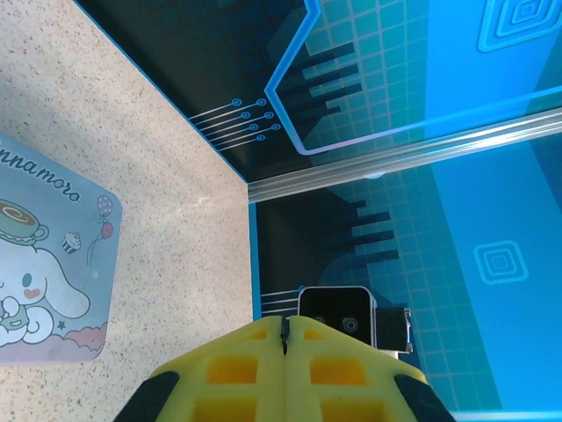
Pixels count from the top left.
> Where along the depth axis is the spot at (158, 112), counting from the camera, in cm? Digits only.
50.9
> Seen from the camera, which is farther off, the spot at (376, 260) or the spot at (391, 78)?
spot at (376, 260)
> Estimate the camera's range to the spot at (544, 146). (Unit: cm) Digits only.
67.3
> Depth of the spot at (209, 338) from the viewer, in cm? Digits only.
51.4
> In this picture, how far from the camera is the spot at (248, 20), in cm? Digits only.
46.0
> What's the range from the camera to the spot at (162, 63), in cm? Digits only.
51.0
